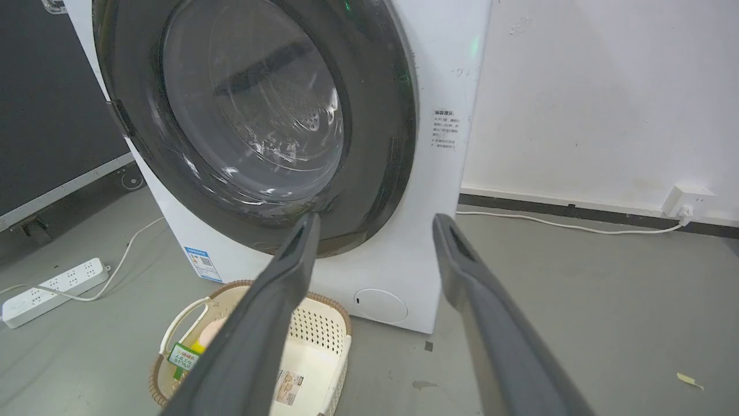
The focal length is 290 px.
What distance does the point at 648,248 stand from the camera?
30.83 inches

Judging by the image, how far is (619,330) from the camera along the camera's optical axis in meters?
0.60

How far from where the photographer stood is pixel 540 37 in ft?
2.19

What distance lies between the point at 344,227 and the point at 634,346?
669 mm

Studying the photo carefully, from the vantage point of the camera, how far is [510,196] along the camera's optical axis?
90.9 cm

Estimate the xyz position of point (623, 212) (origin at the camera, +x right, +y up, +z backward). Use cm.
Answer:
(77.5, -2.2, -83.3)

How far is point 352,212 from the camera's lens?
0.40 metres

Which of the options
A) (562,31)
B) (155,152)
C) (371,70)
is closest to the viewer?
(371,70)

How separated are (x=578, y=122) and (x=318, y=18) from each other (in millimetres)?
767

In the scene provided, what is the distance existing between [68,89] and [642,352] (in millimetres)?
1718

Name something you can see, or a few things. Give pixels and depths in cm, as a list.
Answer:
- door (381, 121): 31.7 cm

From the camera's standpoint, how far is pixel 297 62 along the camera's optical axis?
1.263ft

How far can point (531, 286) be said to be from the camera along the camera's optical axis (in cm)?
70.8

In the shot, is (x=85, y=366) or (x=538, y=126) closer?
(x=85, y=366)

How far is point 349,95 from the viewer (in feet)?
1.05

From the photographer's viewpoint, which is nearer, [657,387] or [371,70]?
[371,70]

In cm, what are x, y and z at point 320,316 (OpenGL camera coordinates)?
(-9.2, -21.7, -55.0)

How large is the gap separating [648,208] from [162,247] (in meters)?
1.50
